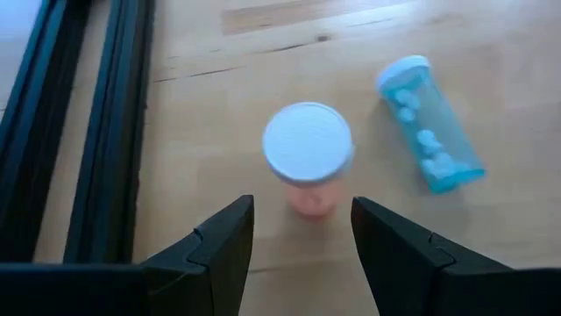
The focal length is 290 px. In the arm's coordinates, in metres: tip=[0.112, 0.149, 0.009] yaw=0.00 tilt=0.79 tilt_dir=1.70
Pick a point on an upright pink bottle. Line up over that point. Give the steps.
Upright pink bottle: pixel (308, 169)
Going straight down, the gripper lands at: (308, 209)
Error right in the image ≈ 0.001 m
Error up in the image ≈ 0.007 m
Image right, in the arm's axes = (cos(yaw), sin(yaw)) = (cos(0.00), sin(0.00)) = (1.000, 0.000)
Image up, in the arm's axes = (-sin(yaw), cos(yaw)) = (0.000, 1.000)
Move = error right · image right + error up · image up = 0.001 · (1.000, 0.000) + 0.007 · (0.000, 1.000) = (0.001, 0.007) m
Target = tip + move = (0.112, 0.149) + (0.001, 0.007) = (0.113, 0.156) m
Distance to move = √(0.001² + 0.007²) = 0.007 m
Lined up before moving (within 0.02 m)? 0.007 < 0.02, so yes
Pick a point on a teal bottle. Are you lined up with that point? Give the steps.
Teal bottle: pixel (429, 147)
Going straight down, the gripper lands at: (308, 209)
Error right in the image ≈ 0.058 m
Error up in the image ≈ 0.035 m
Image right, in the arm's axes = (cos(yaw), sin(yaw)) = (cos(0.00), sin(0.00)) = (1.000, 0.000)
Image up, in the arm's axes = (-sin(yaw), cos(yaw)) = (0.000, 1.000)
Move = error right · image right + error up · image up = 0.058 · (1.000, 0.000) + 0.035 · (0.000, 1.000) = (0.058, 0.035) m
Target = tip + move = (0.112, 0.149) + (0.058, 0.035) = (0.170, 0.184) m
Distance to move = √(0.058² + 0.035²) = 0.068 m
Lined up (within 0.02 m)? 0.068 ≥ 0.02, so no
